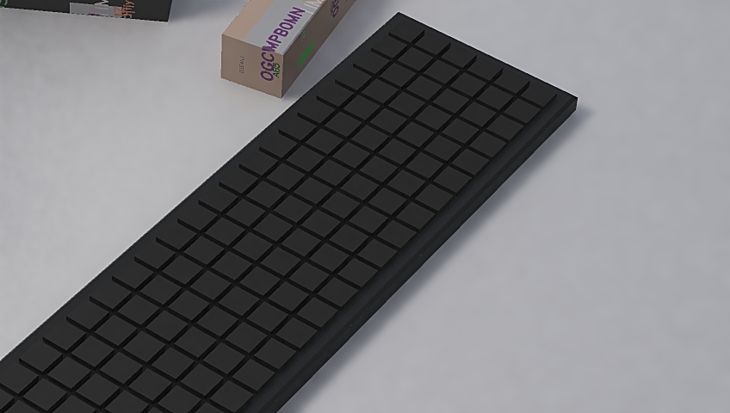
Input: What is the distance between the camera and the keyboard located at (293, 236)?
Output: 1.26 m
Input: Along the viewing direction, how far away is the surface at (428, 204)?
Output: 1.29 m
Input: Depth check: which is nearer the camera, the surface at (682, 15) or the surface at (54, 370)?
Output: the surface at (54, 370)
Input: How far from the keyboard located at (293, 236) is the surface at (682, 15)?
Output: 0.34 m
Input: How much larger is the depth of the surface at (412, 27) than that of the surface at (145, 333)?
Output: 0.20 m
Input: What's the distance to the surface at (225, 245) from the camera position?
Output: 1.25 m
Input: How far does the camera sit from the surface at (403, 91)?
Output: 1.36 m
